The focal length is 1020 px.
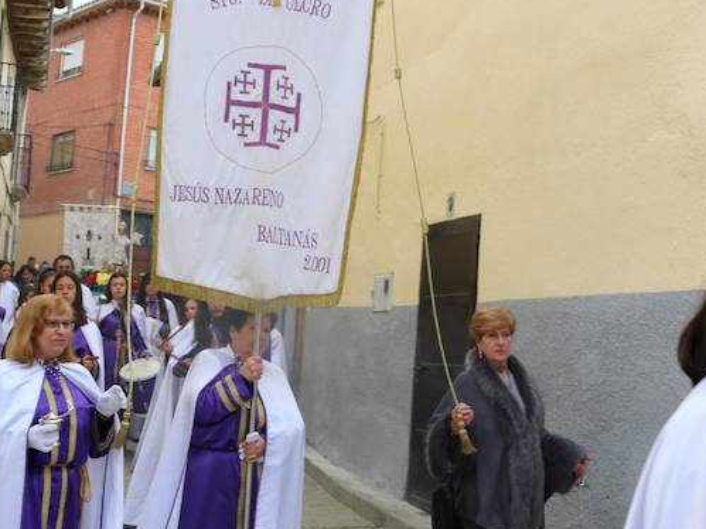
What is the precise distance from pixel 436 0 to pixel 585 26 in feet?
8.34

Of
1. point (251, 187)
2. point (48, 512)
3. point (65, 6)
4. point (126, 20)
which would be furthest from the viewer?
point (126, 20)

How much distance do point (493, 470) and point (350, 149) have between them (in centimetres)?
173

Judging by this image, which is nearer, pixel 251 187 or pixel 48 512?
pixel 48 512

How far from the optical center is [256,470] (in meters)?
4.97

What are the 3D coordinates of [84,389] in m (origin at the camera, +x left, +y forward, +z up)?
(1.08, 4.05, -0.50)

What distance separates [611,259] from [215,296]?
90.3 inches

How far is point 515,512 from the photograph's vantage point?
4.85 meters

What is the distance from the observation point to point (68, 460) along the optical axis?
3.92 m

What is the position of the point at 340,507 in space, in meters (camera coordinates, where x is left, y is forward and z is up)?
(0.11, 8.85, -2.12)

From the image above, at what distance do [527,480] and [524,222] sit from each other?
7.38 feet

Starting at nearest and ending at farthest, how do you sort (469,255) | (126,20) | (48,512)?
(48,512) < (469,255) < (126,20)

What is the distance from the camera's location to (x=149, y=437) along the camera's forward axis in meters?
7.51

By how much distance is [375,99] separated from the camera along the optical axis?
391 inches

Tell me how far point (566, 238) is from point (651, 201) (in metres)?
0.80

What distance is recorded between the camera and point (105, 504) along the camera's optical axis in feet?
13.7

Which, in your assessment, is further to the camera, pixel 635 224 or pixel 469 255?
pixel 469 255

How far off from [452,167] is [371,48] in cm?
278

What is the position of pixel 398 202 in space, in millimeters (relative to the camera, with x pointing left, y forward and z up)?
(-392, 8974, 535)

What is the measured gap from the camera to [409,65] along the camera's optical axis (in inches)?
359

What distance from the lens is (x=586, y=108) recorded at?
6.19 meters

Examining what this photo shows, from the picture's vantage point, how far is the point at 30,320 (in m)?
4.00
